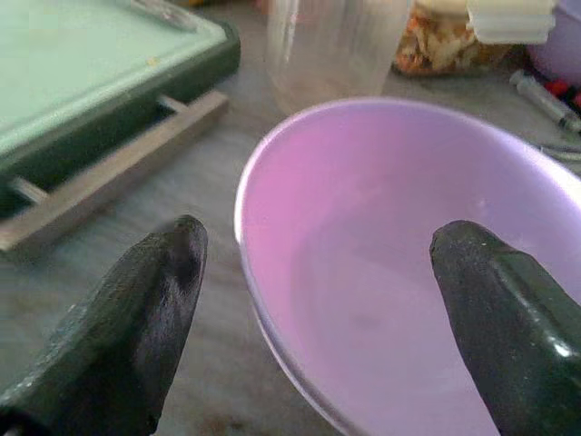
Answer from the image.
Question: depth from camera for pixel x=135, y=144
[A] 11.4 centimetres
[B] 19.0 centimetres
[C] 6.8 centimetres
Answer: [B]

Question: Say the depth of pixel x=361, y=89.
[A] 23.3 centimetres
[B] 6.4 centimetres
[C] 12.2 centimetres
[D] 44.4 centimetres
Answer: [A]

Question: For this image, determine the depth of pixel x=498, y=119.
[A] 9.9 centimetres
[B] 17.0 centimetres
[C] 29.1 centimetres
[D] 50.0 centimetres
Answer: [C]

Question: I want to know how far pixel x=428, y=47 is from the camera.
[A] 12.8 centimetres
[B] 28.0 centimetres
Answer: [B]

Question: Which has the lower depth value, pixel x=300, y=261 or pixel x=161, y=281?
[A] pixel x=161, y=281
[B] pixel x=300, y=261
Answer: [A]

